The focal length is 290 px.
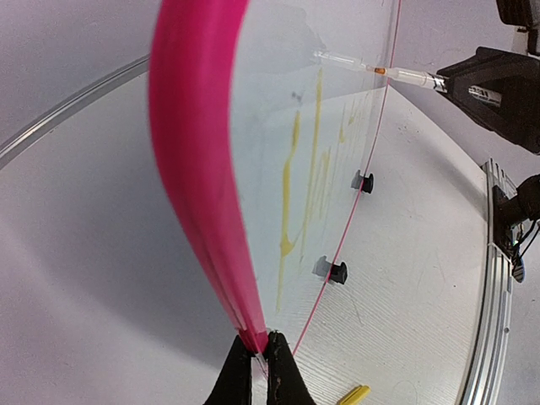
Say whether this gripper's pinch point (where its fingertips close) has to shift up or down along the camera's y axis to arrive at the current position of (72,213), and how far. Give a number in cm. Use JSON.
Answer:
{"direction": "up", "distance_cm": 3.4}

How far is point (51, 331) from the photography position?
0.680 feet

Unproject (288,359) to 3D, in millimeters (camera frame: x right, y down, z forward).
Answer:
(8, 46, 73)

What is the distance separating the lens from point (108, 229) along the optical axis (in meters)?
0.279

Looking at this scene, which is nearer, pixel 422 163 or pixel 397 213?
pixel 397 213

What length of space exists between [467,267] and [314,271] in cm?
32.6

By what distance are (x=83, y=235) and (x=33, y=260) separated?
6.6cm

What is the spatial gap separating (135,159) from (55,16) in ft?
0.772

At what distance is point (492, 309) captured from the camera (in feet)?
1.242

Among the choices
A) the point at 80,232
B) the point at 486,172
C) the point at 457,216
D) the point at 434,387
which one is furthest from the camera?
the point at 486,172

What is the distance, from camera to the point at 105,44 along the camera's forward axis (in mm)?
357

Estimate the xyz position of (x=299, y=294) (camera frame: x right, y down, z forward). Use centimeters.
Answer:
(4.0, 10.8, 30.4)

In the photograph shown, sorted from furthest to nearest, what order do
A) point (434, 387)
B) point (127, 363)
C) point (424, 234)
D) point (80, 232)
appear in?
point (424, 234)
point (434, 387)
point (80, 232)
point (127, 363)

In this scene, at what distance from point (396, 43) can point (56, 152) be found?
0.740 metres

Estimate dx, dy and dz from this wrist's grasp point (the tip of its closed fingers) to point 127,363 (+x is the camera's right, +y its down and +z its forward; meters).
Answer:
(-0.128, 0.105, 0.126)

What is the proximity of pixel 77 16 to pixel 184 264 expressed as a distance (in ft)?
1.199

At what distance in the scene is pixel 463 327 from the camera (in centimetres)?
35.0

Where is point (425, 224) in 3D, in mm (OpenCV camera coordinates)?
(275, 45, 431)

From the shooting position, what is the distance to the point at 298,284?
307 millimetres

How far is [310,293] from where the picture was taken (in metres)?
0.310

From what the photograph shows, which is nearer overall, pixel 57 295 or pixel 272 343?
pixel 272 343

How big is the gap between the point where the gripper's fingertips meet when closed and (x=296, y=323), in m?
0.216

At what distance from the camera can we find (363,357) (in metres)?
0.289

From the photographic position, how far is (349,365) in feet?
0.918

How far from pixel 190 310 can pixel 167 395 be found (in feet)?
0.295

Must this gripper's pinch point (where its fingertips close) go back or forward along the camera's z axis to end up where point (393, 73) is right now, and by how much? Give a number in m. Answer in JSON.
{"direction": "forward", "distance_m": 0.061}

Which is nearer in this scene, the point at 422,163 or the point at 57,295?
the point at 57,295
